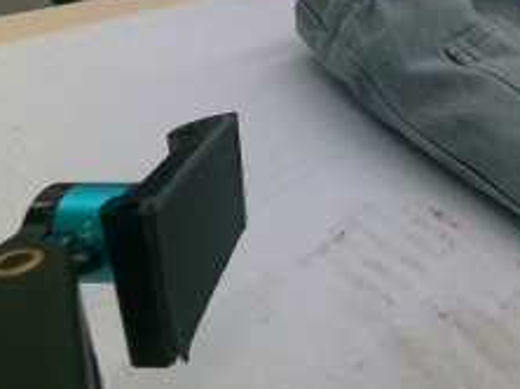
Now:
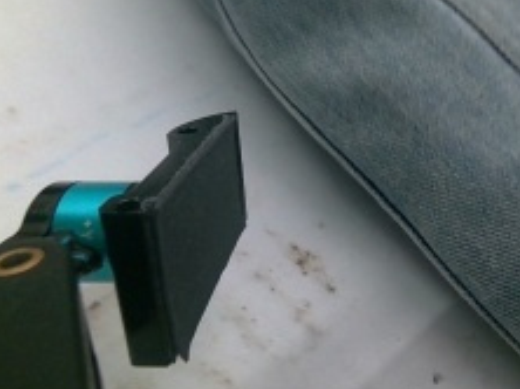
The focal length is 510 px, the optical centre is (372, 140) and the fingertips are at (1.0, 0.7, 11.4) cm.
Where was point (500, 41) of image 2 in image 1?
out of view
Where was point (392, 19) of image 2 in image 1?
[469, 87]
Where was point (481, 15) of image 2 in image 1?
[514, 81]
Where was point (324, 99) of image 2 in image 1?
[441, 128]
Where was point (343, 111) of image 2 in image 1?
[451, 132]
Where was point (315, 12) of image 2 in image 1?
[430, 87]
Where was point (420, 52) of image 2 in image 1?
[486, 100]
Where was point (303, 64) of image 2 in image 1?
[428, 112]
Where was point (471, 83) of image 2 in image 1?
[514, 111]
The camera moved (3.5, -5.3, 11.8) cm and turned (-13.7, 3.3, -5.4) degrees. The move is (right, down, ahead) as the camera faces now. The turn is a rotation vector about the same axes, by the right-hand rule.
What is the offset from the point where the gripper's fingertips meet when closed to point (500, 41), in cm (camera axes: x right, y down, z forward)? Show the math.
In image 1: out of view, so can't triangulate
Depth: about 13.9 cm
Right of the camera = (x - centre x) * depth / focal length = (500 - 372) * 13.9 / 510 = 3.5 cm
Down from the camera = (y - centre y) * depth / focal length = (41 - 140) * 13.9 / 510 = -2.7 cm
From the fingertips = (right, down, depth) - fingertips = (3.5, -2.7, 13.9) - (1.0, 0.7, 11.4) = (2.5, -3.4, 2.5) cm
Between the fingers? no
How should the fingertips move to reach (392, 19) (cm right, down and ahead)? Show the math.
In image 1: (469, 87)
Lens distortion: small
Corrected for the turn = (469, 87) rotated by (13.7, -3.3, 5.4) degrees = (454, -32)
Shift in x = 454 - 392 = 62 px
Pixels from centre = 454 - 372 = 82 px
Depth = (focal length * move right - pixels from centre * move ahead) / shift = (510 * 3.5 - 82 * 11.8) / 62 = (1785 - 967.6) / 62 = 817.4 / 62 = 13.2 cm
Right of the camera = (x - centre x) * depth / focal length = (392 - 372) * 13.2 / 510 = 0.5 cm
Down from the camera = (y - centre y) * depth / focal length = (19 - 140) * 13.2 / 510 = -3.1 cm
From the fingertips = (right, down, depth) - fingertips = (0.5, -3.1, 13.2) - (1.0, 0.7, 11.4) = (-0.5, -3.8, 1.8) cm
Between the fingers? no
